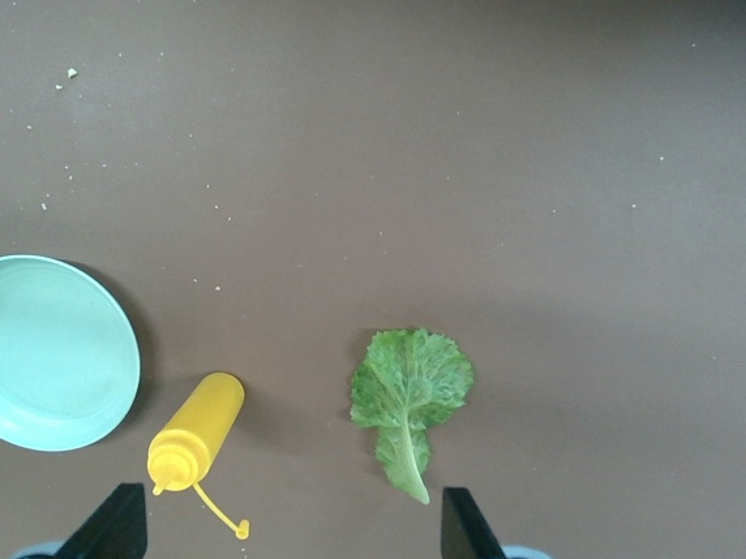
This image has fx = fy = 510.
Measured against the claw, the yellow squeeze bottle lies left.
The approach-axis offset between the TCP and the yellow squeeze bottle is 18.5 cm.
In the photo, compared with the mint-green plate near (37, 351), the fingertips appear lower.
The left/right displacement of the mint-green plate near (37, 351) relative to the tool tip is 28.0 cm to the left.
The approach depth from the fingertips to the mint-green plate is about 33.9 cm.
